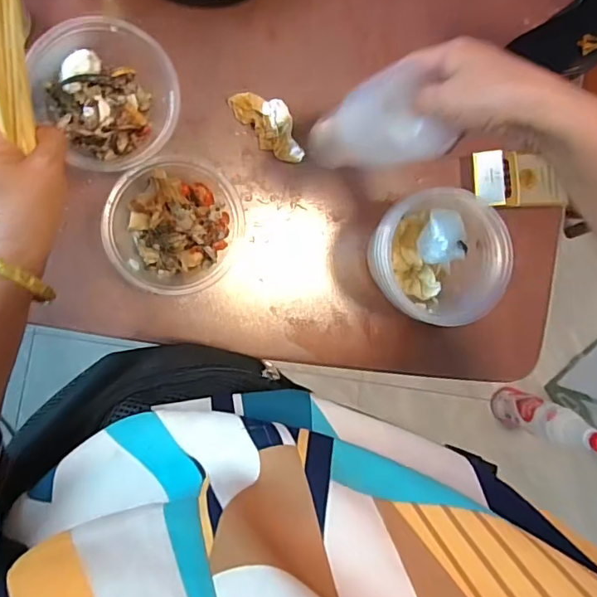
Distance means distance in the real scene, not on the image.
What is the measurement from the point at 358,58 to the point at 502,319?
310mm

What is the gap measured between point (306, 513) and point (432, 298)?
0.32m

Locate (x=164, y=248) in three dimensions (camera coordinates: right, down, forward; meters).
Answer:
(-0.117, -0.044, 0.430)

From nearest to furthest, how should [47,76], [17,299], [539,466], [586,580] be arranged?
[586,580] < [17,299] < [47,76] < [539,466]

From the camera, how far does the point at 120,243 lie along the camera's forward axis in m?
0.45

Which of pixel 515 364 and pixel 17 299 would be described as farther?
pixel 515 364

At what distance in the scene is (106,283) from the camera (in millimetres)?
462

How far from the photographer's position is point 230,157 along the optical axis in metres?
0.48

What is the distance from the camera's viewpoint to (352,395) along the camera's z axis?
137.2 cm

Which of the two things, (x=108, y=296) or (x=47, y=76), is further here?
(x=108, y=296)

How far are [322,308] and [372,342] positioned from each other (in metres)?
0.06

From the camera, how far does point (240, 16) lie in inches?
18.83

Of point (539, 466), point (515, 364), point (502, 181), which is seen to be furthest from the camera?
point (539, 466)

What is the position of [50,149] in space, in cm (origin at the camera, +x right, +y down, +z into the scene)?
(-17.1, -10.2, 32.2)

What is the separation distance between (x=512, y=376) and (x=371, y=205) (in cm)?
23.6

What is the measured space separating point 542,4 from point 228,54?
0.36m

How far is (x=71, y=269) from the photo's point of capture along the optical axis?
0.45m

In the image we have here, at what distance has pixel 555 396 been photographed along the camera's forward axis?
1.48m

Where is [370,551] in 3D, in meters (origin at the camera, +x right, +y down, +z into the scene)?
(0.025, 0.093, 0.211)

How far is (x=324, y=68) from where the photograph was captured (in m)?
0.50

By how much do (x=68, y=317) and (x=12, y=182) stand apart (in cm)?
17.4

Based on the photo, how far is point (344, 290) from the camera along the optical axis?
0.53 m

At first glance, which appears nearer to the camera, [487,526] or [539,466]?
[487,526]
